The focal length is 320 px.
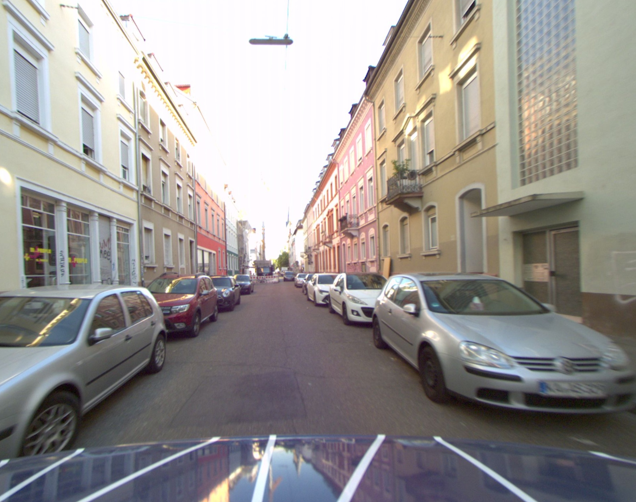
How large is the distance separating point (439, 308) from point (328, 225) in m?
31.5

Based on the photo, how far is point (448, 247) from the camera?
11893 mm

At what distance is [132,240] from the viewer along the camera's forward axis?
41.4 feet

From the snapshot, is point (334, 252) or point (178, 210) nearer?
point (178, 210)

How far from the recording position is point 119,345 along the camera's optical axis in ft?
11.7

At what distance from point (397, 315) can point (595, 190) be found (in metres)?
4.68

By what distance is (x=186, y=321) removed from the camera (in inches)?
276

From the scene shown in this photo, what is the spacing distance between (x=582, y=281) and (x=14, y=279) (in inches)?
474

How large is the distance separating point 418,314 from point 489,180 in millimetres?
6874

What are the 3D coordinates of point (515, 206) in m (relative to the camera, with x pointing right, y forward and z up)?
(4.01, 7.43, 0.88)

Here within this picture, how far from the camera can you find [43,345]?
294 centimetres

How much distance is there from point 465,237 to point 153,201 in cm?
1317

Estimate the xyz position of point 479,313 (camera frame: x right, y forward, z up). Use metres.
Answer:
(2.00, 4.37, -0.81)

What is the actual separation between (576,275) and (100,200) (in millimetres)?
13189

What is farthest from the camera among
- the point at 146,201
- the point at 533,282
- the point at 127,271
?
the point at 146,201

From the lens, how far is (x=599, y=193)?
6.78 metres

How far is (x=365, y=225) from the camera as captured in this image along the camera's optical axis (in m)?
21.8

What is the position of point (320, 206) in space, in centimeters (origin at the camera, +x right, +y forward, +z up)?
(-11, 4416, 590)

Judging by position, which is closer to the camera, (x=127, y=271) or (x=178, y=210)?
(x=127, y=271)

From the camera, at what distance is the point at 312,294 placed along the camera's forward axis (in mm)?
14529

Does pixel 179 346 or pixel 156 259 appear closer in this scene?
pixel 179 346

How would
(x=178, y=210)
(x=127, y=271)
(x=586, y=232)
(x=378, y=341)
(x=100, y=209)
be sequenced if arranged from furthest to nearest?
(x=178, y=210), (x=127, y=271), (x=100, y=209), (x=586, y=232), (x=378, y=341)

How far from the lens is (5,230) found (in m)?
6.22
